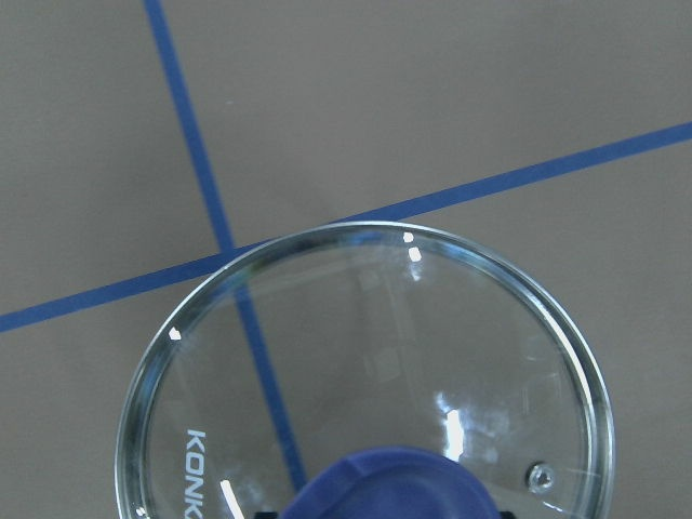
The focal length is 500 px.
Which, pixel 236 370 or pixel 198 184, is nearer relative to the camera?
pixel 236 370

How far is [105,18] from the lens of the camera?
30.3 cm

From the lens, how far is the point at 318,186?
306 millimetres

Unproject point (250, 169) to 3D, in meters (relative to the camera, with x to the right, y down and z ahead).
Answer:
(-0.058, -0.056, 0.306)

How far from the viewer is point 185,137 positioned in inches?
12.02

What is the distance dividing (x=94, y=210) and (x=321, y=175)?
14.1 cm

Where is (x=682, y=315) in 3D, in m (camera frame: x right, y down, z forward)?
(0.207, 0.033, 0.308)

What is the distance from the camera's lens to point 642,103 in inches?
11.92

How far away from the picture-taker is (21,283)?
310 mm

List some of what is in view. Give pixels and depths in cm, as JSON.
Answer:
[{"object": "lid", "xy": [368, 347], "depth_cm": 27.2}]

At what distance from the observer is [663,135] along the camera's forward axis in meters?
0.304

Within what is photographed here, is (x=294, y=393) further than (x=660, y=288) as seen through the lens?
No

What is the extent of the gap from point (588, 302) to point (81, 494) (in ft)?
1.112

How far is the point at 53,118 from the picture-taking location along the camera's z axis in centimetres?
30.5

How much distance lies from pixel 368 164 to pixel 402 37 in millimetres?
79

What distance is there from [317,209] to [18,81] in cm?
19.8

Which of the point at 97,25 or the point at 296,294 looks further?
the point at 97,25

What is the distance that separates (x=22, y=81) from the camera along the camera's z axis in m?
0.305
